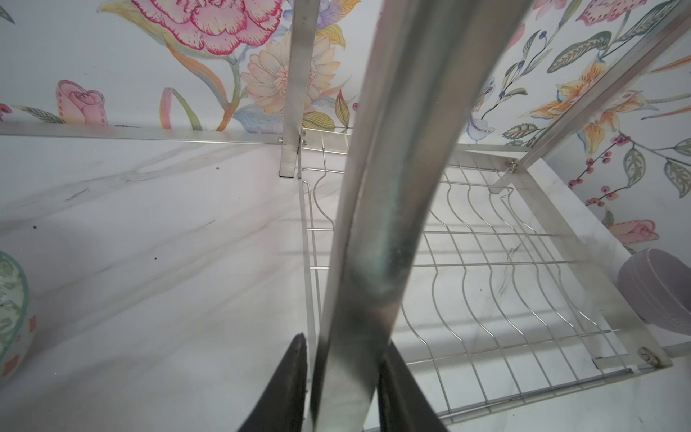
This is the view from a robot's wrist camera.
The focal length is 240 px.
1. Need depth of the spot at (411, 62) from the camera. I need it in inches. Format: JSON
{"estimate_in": 1.6}
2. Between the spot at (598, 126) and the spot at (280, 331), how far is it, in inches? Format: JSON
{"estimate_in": 30.4}
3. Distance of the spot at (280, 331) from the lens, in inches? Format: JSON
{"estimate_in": 9.1}
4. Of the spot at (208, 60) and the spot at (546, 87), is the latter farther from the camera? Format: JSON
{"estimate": true}
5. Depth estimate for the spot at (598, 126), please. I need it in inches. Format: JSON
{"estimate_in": 21.7}
